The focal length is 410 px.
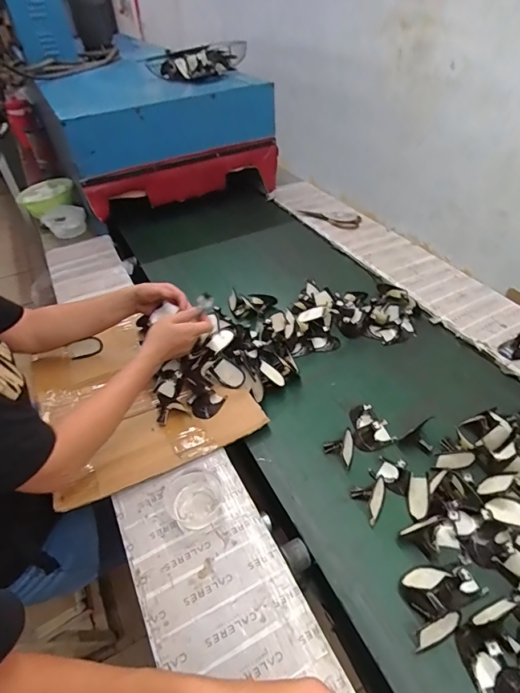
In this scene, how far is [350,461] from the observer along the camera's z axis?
2.271 feet

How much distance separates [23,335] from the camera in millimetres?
806

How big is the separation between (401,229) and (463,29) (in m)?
0.84

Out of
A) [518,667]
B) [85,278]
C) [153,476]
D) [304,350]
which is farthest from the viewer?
[85,278]

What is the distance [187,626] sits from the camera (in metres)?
0.53

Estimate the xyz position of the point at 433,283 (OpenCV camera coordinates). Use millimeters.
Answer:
(445, -161, 1045)

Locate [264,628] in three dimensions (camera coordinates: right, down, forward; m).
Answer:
(0.005, 0.359, 0.519)

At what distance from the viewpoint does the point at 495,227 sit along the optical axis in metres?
1.73

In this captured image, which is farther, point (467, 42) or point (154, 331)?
point (467, 42)

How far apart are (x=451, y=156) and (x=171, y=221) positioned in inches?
50.95

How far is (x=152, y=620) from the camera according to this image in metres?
0.53

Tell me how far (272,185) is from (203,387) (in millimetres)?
985

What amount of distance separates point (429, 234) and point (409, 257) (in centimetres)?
103.5

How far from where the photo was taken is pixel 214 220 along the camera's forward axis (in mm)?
1414

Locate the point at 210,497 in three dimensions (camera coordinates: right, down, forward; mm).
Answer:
(-79, 239, 644)

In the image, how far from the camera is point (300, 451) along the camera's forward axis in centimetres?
72.2

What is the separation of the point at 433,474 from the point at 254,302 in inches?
21.50

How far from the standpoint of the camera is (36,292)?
2.23 metres

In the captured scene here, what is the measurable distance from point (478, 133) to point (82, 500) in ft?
6.32

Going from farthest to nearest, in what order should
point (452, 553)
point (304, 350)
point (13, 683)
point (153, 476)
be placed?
point (304, 350) > point (153, 476) > point (452, 553) > point (13, 683)

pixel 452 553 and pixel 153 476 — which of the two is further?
pixel 153 476

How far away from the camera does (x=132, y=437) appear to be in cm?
72.9
